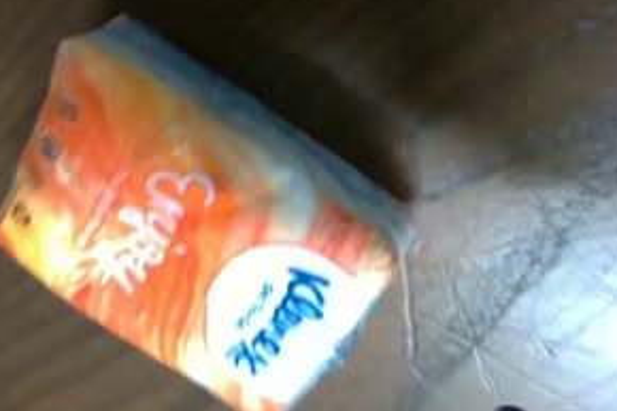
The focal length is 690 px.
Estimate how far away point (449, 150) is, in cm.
13.4
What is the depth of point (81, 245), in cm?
13.5
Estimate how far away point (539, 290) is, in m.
0.138
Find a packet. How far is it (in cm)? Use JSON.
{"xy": [186, 218], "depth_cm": 12.5}
